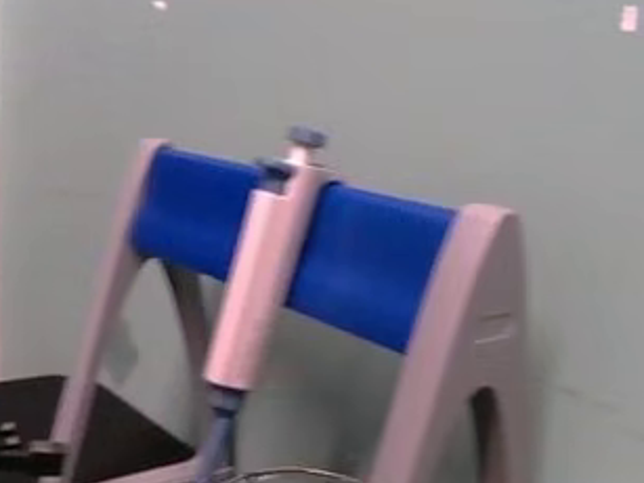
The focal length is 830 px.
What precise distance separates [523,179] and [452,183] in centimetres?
4.8

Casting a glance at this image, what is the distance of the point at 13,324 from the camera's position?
40.69 inches

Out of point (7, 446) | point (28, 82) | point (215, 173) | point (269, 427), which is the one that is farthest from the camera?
point (28, 82)

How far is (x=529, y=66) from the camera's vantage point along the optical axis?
1.484ft

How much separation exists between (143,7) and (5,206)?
0.408 metres

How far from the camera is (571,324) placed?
43.7cm

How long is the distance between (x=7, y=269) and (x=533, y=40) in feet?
2.586

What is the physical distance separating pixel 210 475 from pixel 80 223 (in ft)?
1.623

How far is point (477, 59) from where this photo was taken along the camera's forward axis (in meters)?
0.478

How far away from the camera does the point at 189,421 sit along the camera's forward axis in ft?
2.385

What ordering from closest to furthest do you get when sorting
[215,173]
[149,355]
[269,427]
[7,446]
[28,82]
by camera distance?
[7,446] < [215,173] < [269,427] < [149,355] < [28,82]

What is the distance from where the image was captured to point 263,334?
1.387 feet

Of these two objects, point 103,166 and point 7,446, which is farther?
point 103,166

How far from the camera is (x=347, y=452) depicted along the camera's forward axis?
0.571 meters

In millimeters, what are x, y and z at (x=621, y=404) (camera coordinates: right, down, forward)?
(149, 82, 416)

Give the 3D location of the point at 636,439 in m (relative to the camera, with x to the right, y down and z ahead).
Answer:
(0.155, 0.098, 0.410)

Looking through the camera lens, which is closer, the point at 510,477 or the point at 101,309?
the point at 510,477

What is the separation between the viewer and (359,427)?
56.1 cm

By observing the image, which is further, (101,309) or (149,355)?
(149,355)

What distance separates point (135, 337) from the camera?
79.3cm

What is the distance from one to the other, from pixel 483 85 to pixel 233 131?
236 mm

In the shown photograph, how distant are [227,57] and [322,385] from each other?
0.263 m

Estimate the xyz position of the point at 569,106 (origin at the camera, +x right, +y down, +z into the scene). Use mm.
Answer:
(123, -66, 435)
